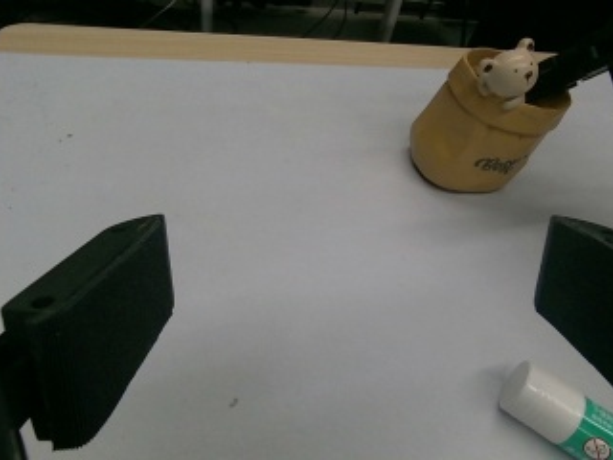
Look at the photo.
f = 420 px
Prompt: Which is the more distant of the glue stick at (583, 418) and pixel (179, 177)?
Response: Pixel (179, 177)

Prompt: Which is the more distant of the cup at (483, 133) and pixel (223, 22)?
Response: Pixel (223, 22)

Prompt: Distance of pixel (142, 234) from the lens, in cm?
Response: Around 8.3cm

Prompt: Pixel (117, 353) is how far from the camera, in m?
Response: Around 0.073m

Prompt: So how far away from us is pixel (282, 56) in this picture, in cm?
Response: Around 43.1cm

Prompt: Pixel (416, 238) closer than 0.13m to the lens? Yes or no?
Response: No

